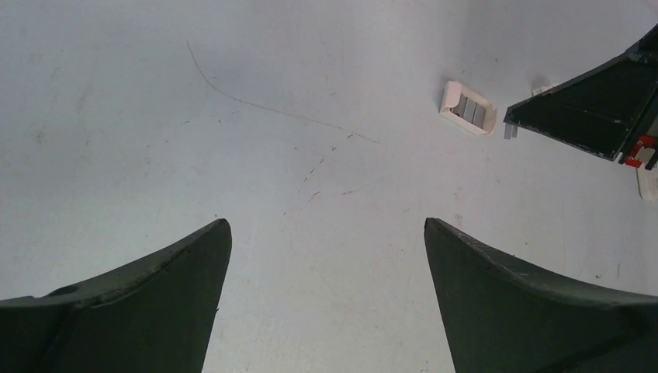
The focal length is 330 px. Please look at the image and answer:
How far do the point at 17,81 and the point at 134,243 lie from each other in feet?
0.375

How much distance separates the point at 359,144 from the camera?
0.285 metres

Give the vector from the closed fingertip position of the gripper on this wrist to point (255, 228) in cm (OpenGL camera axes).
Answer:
(-5.3, -1.2, -9.2)

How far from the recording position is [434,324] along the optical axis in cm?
29.9

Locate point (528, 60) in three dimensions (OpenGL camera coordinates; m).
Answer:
(0.234, 0.151, -0.393)

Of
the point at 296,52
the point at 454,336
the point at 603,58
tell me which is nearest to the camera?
the point at 454,336

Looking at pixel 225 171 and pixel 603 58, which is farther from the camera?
pixel 603 58

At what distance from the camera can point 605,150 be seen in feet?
0.718

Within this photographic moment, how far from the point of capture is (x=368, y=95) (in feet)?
0.964

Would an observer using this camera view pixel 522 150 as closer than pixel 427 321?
No

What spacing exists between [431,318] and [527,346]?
0.245 m

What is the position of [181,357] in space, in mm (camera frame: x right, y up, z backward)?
(-45, -52, -101)

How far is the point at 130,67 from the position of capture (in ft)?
0.715

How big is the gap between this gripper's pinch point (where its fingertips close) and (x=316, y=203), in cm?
11.4

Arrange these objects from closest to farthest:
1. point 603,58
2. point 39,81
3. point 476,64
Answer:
point 39,81, point 476,64, point 603,58

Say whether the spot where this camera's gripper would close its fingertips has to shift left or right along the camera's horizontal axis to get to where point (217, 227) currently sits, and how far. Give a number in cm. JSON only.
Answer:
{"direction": "left", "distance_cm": 4.4}

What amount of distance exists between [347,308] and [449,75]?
246mm

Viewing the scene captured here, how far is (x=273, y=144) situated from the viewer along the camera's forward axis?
253 millimetres

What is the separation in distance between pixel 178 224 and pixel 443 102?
0.841 ft

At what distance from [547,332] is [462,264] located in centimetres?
4.3

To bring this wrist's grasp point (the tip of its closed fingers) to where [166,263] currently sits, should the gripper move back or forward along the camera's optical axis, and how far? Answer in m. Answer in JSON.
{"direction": "back", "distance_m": 0.054}

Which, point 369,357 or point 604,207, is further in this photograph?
point 604,207

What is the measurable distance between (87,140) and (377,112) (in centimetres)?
21.6

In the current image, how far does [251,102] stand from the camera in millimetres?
249

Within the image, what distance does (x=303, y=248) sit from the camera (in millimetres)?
255

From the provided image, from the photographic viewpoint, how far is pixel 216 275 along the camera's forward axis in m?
0.131

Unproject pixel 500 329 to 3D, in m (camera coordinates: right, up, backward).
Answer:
(0.043, -0.036, -0.084)
